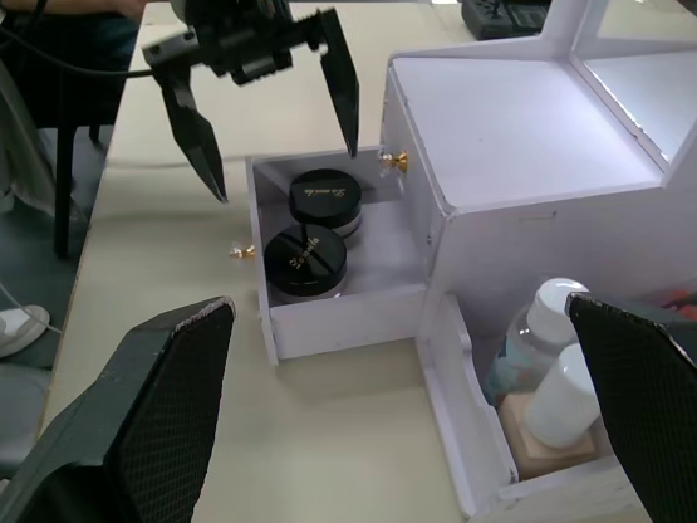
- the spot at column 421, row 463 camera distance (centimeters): 27.3
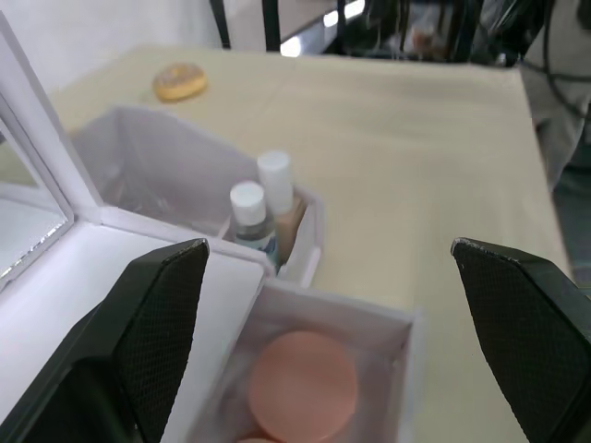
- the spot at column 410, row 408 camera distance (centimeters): 15.2
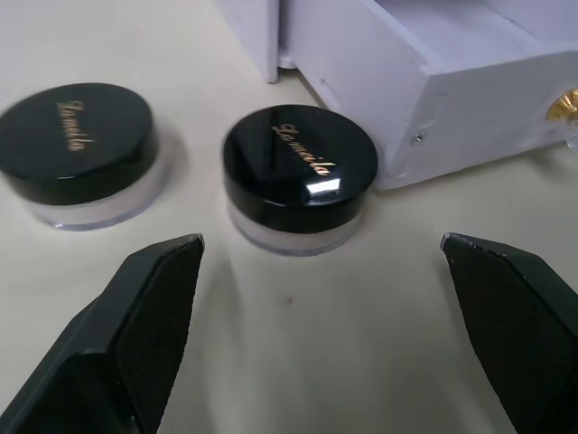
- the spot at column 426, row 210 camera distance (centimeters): 13.1
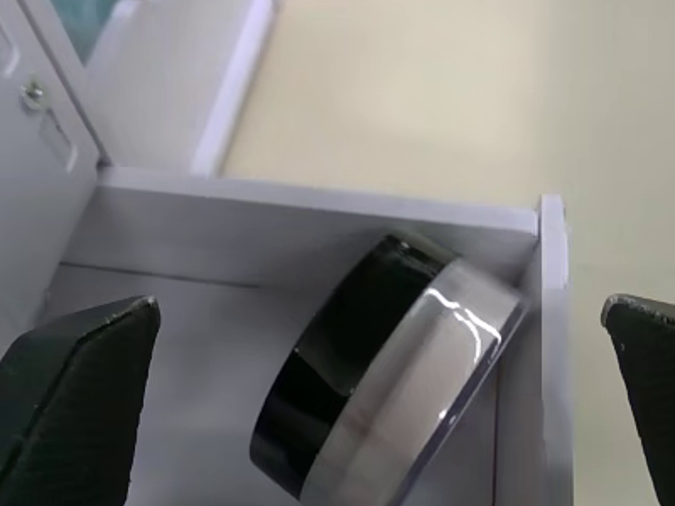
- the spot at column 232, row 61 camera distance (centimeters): 20.0
